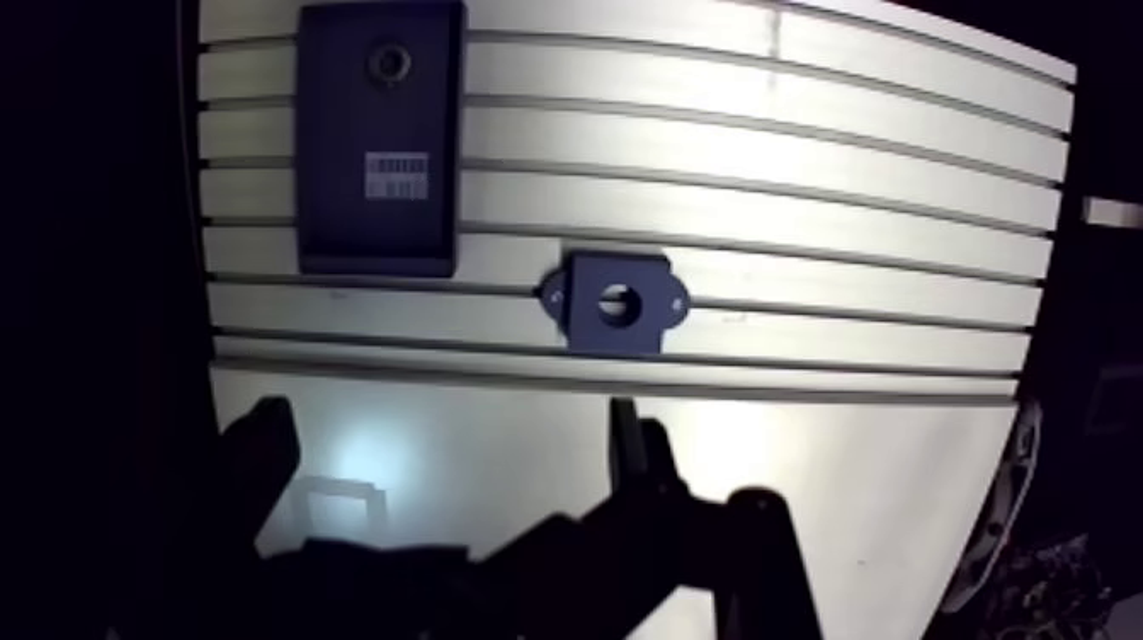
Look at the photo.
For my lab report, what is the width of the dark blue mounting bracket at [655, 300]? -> ~3.0 in
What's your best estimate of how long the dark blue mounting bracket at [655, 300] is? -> ~4.6 in
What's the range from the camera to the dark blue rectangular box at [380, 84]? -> ~17.9 in
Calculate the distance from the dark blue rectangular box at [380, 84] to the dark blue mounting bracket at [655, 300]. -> ~10.6 in
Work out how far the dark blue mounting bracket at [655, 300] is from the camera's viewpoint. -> ~19.7 in
